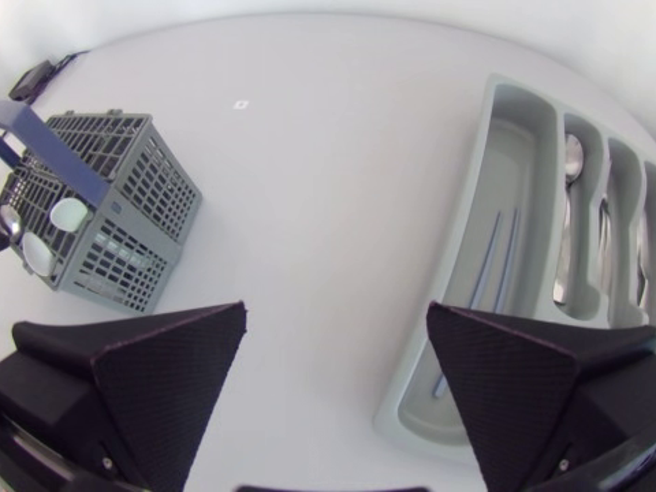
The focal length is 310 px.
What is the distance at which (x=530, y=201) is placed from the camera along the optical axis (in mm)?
260

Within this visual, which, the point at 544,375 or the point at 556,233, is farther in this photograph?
the point at 556,233

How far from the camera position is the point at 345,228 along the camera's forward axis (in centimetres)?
27.5

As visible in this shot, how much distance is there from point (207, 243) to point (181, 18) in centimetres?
57.6

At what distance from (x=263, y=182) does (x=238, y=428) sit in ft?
0.76

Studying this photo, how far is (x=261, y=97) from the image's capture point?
13.92 inches

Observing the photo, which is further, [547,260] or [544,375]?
[547,260]

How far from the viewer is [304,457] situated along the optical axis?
0.20 meters

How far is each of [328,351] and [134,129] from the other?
0.23 meters

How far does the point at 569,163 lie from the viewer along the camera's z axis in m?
0.26

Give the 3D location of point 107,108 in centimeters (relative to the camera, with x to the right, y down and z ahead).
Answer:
(-39.3, -23.4, 40.6)

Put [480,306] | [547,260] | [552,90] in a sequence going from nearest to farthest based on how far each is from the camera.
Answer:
[547,260] < [480,306] < [552,90]

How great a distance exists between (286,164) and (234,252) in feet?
0.34

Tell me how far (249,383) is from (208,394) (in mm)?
177

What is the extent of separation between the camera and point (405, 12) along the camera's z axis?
41.2cm

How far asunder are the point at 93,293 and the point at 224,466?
0.18 metres

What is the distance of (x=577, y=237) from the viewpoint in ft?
0.78

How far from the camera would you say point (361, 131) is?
31.6cm

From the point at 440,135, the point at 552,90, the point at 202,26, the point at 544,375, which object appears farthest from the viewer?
the point at 202,26

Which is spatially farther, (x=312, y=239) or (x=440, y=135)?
(x=440, y=135)

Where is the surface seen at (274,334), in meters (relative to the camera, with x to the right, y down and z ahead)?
(-0.044, 0.073, 0.246)

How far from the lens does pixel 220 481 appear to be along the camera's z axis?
0.20 metres

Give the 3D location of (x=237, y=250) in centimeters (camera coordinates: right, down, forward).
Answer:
(-8.3, 0.5, 27.7)
